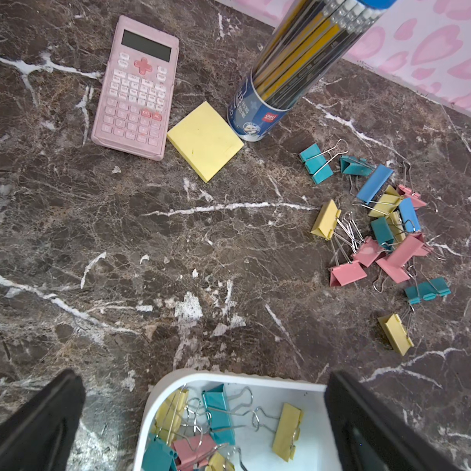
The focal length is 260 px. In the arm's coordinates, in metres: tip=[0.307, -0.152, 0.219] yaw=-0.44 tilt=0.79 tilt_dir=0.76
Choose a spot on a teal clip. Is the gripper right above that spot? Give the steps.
Teal clip: at (156, 455)
Going straight down, the gripper lands at: (138, 333)
Offset right in the picture ≈ 0.017 m
Offset up in the picture ≈ -0.097 m
Picture right, in the arm's axes = (cos(yaw), sin(yaw)) = (cos(-0.44), sin(-0.44)) = (0.905, -0.426)
Picture up, in the arm's axes = (-sin(yaw), cos(yaw)) = (0.426, 0.905)
Move = offset right × picture right + offset up × picture up = 0.017 × (0.905, -0.426) + (-0.097) × (0.426, 0.905) = (-0.026, -0.095) m
Target = tip + move = (0.307, -0.152) + (-0.026, -0.095) = (0.281, -0.247) m
Distance to move = √((-0.026)² + (-0.095)²) = 0.098 m
Lined up (within 0.02 m)? 0.098 ≥ 0.02, so no
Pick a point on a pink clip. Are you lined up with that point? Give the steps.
Pink clip: at (344, 273)
Going straight down, the gripper lands at: (138, 333)
Offset right in the picture ≈ 0.275 m
Offset up in the picture ≈ 0.066 m
Picture right, in the arm's axes = (cos(yaw), sin(yaw)) = (cos(-0.44), sin(-0.44)) = (0.905, -0.426)
Picture up, in the arm's axes = (-sin(yaw), cos(yaw)) = (0.426, 0.905)
Move = offset right × picture right + offset up × picture up = 0.275 × (0.905, -0.426) + 0.066 × (0.426, 0.905) = (0.277, -0.057) m
Target = tip + move = (0.307, -0.152) + (0.277, -0.057) = (0.584, -0.209) m
Distance to move = √(0.277² + (-0.057)²) = 0.283 m
Lined up (within 0.02 m)? 0.283 ≥ 0.02, so no
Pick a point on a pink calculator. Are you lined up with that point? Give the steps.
Pink calculator: at (130, 126)
Going straight down, the gripper lands at: (138, 333)
Offset right in the picture ≈ -0.024 m
Offset up in the picture ≈ 0.214 m
Picture right, in the arm's axes = (cos(yaw), sin(yaw)) = (cos(-0.44), sin(-0.44)) = (0.905, -0.426)
Picture up, in the arm's axes = (-sin(yaw), cos(yaw)) = (0.426, 0.905)
Move = offset right × picture right + offset up × picture up = -0.024 × (0.905, -0.426) + 0.214 × (0.426, 0.905) = (0.069, 0.204) m
Target = tip + move = (0.307, -0.152) + (0.069, 0.204) = (0.376, 0.052) m
Distance to move = √(0.069² + 0.204²) = 0.215 m
Lined up (within 0.02 m)? 0.215 ≥ 0.02, so no
